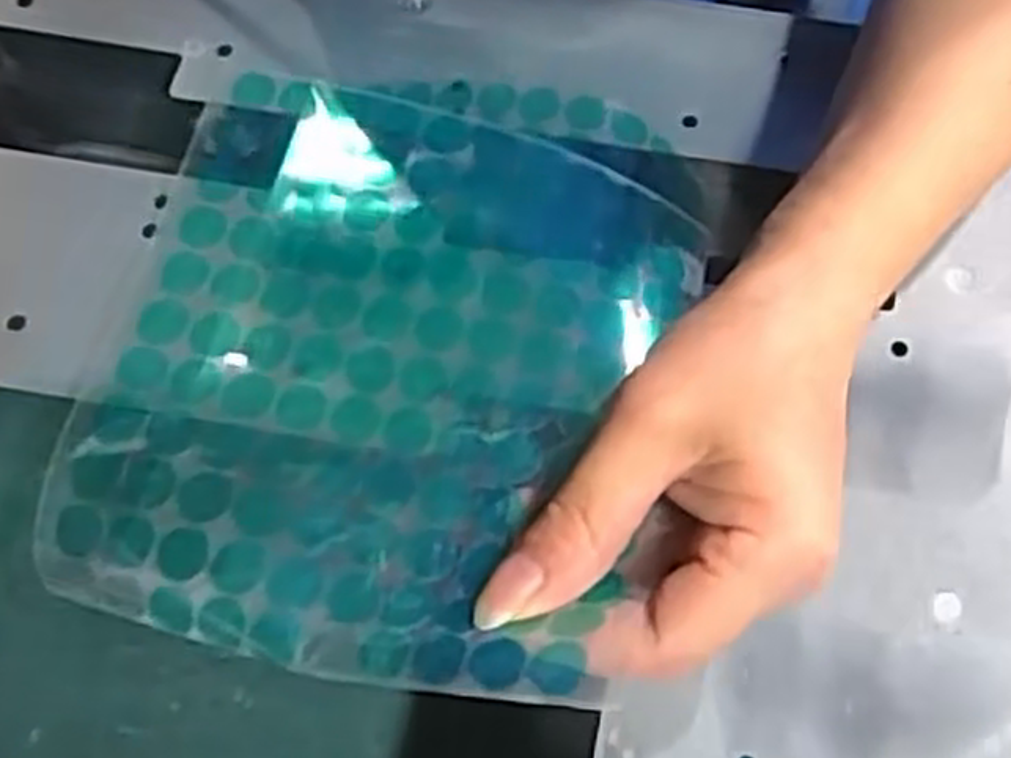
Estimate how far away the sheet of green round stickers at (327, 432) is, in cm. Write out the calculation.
Opposite edges: (58, 436), (626, 585)
Real size ≈ 14.2 cm
Apparent size = √((626 - 58)² + (585 - 436)²) = 587 px
Focal length ≈ 1160 px
Distance from the camera = focal length × real size / apparent size = 1160 × 14.2 / 587 = 28.1 cm
